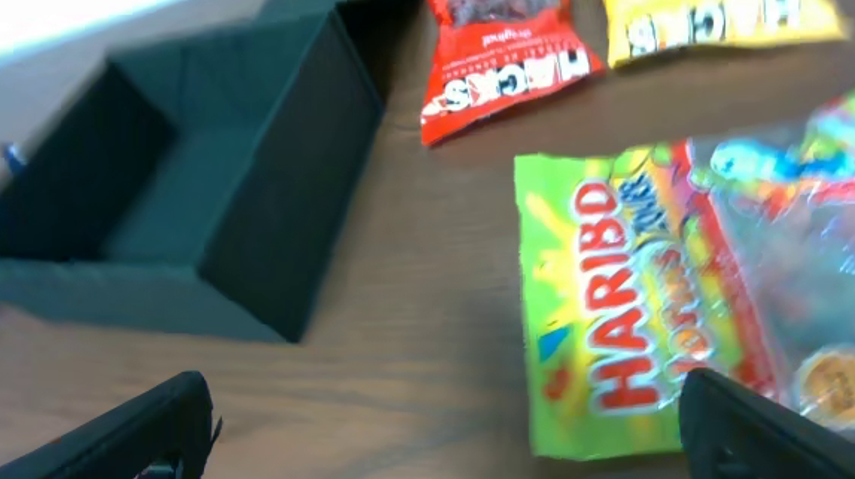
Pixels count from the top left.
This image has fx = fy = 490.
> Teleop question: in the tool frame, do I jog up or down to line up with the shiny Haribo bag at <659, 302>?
down
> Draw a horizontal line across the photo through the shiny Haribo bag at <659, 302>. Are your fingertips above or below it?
below
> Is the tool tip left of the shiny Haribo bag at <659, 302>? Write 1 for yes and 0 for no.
1
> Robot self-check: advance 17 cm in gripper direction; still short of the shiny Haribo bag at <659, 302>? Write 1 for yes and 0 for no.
0
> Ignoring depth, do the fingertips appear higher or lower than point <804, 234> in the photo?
lower
